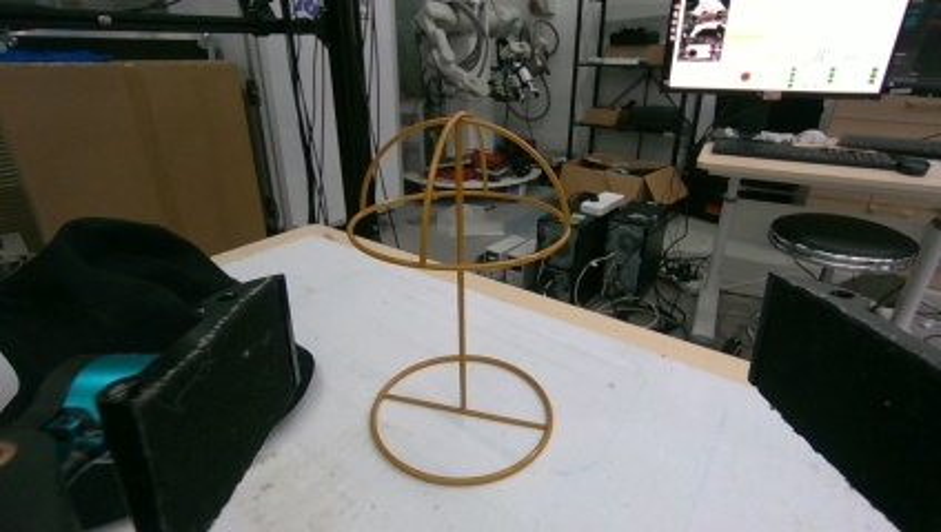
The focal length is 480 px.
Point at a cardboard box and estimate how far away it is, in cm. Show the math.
Position in the image: (642, 180)
Edges: (562, 173), (682, 182)
Size in pixels = sqrt((682 - 562)^2 + (182 - 173)^2) = 120 px
Actual size: about 64.8 cm
Distance = focal length * actual size / size in pixels = 480 * 64.8 / 120 = 259.2 cm
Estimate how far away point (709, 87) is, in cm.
154.8
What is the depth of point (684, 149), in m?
2.843
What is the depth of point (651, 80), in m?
3.016
